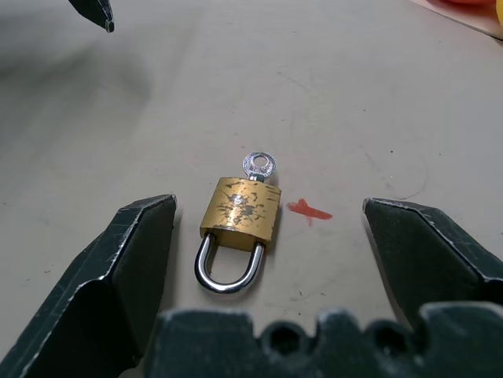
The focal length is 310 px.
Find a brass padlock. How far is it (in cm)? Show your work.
Location: (240, 216)
Opposite edges: (205, 215), (273, 229)
Apparent size = √((273 − 205)² + (229 − 215)²) = 69 px
Actual size ≈ 2.2 cm
Distance = focal length × actual size ÷ apparent size = 310 × 2.2 ÷ 69 = 9.9 cm
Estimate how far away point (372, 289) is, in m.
0.095
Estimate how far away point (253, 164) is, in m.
0.121
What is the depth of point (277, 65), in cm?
18.0
